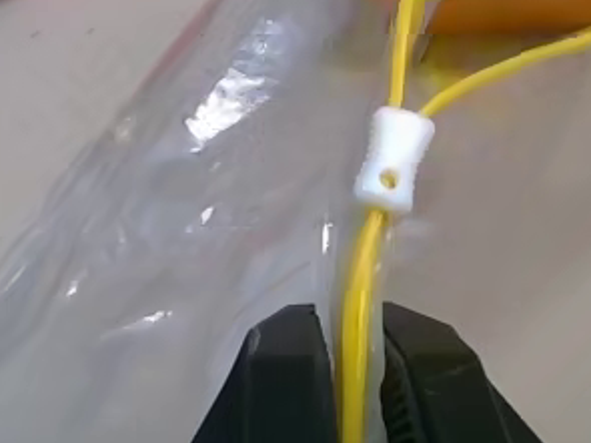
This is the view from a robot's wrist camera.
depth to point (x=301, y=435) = 68 mm
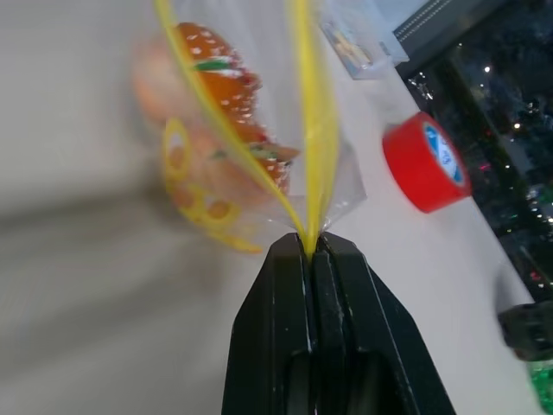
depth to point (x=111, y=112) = 159 mm
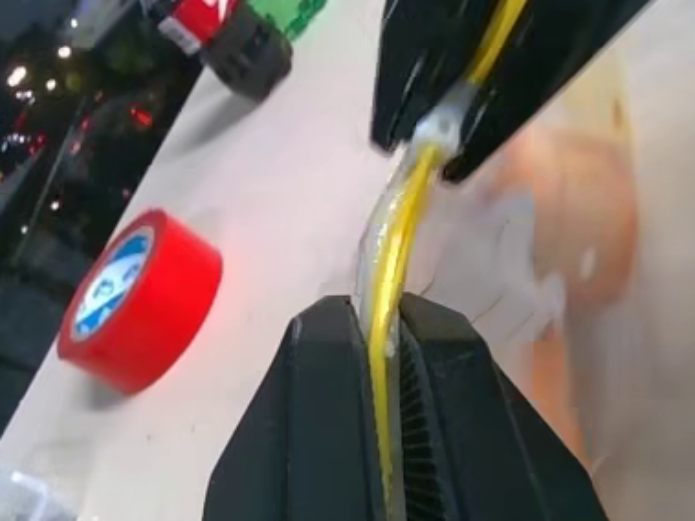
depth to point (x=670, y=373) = 187 mm
